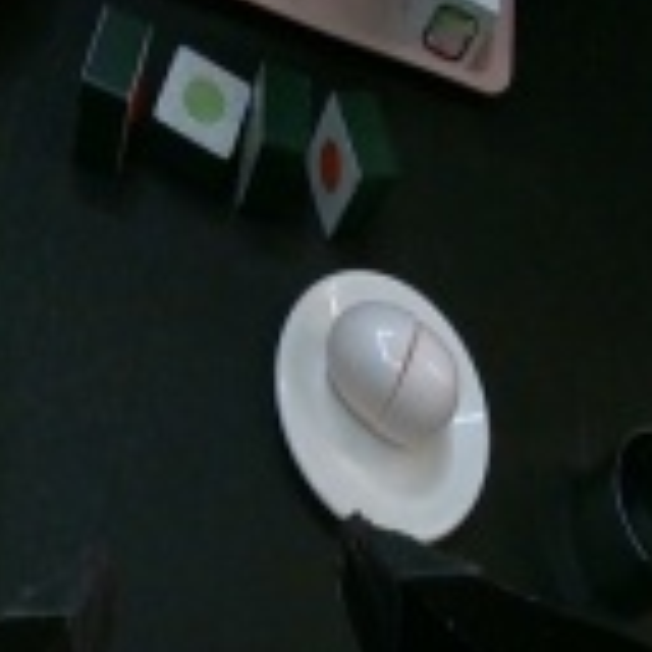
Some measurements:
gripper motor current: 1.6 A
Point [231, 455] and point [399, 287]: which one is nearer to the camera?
point [231, 455]
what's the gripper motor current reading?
1.6 A
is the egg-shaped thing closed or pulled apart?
It's closed, with its two halves together and a seam showing between them.
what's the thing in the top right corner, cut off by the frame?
It's part of a flat pink object with rounded corners, possibly a tray or case.
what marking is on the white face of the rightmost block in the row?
It has a red-orange dot on it.
